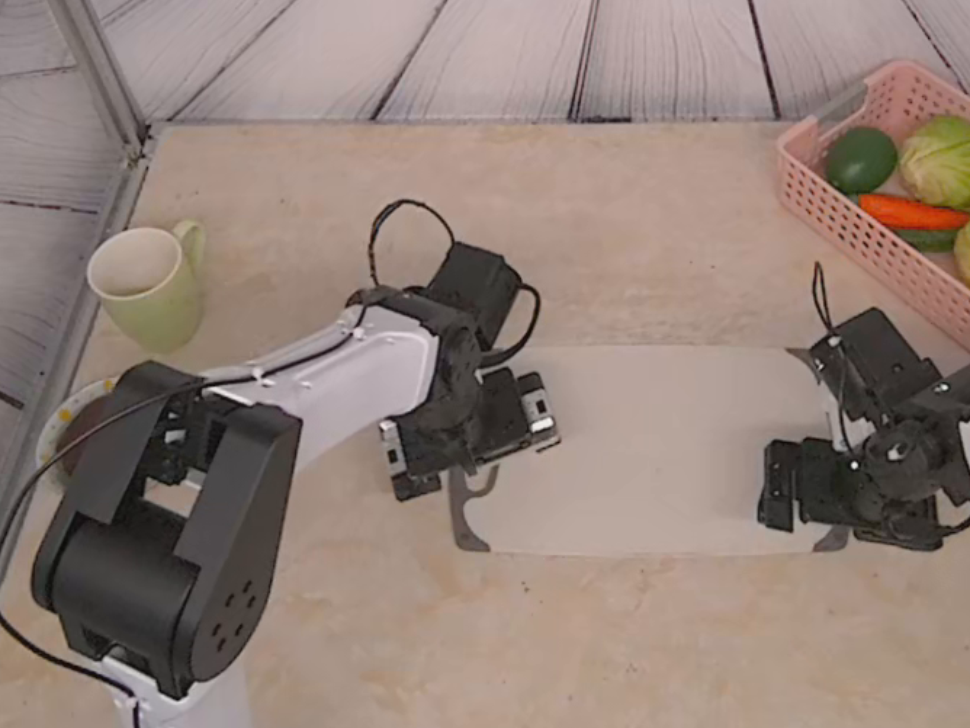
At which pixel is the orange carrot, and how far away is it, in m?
(902, 214), 1.122 m
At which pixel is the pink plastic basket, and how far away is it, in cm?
(902, 95), 120.1 cm
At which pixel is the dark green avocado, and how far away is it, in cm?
(860, 160), 115.0 cm
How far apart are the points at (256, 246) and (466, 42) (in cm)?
30.8
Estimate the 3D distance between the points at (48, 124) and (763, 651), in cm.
84.6
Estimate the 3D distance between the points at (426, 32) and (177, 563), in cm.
76.3
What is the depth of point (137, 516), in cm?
52.0
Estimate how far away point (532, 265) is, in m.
1.121
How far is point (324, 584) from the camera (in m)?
0.905
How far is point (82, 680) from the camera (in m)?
0.518
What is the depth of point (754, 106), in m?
1.255
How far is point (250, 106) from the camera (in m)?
1.264
